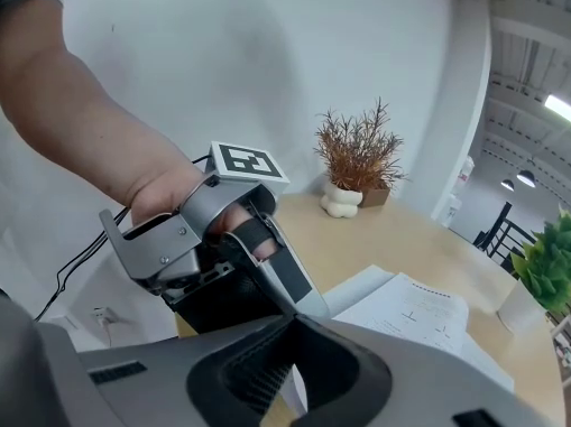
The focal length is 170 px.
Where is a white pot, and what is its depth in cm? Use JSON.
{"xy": [339, 203], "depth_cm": 43.6}
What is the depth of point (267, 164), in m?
0.15
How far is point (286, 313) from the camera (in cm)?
11.3
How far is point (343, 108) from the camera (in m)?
0.49
